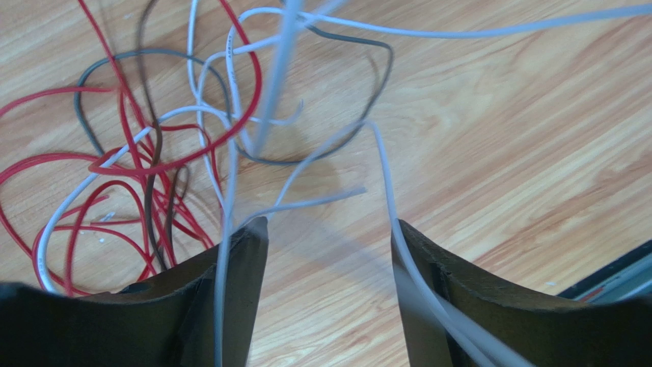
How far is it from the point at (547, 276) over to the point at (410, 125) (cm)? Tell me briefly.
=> About 16.4 cm, straight-line.
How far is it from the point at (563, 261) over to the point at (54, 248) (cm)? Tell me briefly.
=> About 32.5 cm, straight-line.
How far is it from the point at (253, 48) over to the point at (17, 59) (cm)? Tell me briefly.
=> About 10.3 cm, straight-line.
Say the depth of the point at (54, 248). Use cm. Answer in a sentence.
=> The depth is 16.9 cm.
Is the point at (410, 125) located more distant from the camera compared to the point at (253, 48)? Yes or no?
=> Yes.
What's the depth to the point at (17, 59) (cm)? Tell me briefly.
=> Somewhere near 14.5 cm.
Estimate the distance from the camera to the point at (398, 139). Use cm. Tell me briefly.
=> Estimated at 19.1 cm.
